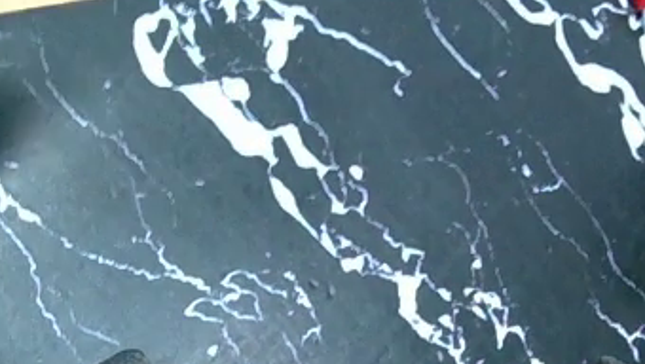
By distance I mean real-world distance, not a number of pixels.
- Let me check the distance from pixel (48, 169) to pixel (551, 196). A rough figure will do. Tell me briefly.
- The Euclidean distance from pixel (48, 169) to pixel (551, 196) measures 17 cm.
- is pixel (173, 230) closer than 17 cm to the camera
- no
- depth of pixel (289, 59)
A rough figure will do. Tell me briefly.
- The z-distance from the camera to pixel (289, 59) is 25 cm.
